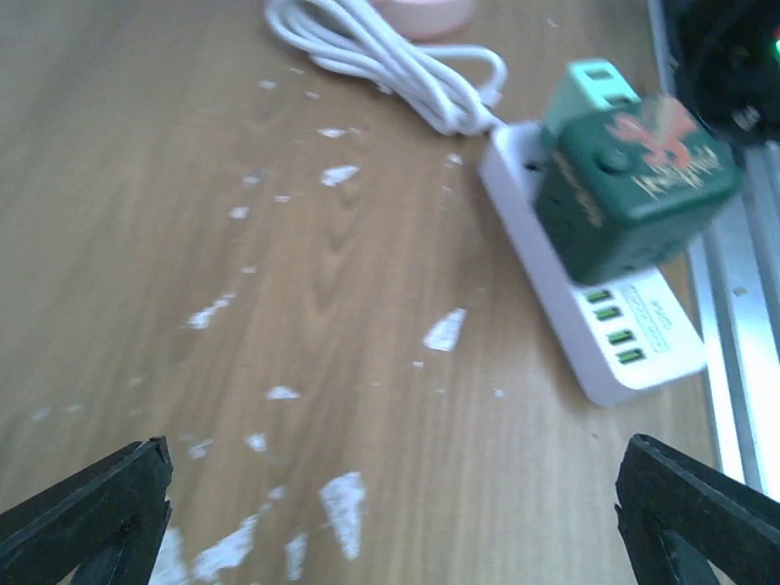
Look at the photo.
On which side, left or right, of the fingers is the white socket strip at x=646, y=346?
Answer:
Right, I think.
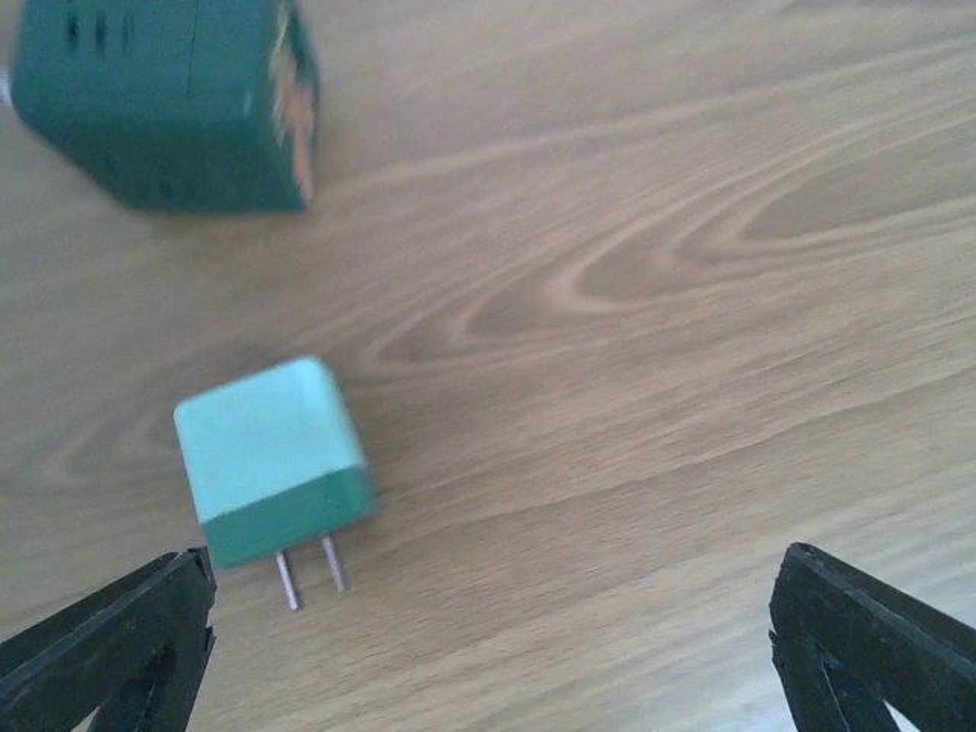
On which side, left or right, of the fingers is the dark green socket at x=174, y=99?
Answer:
Left, I think.
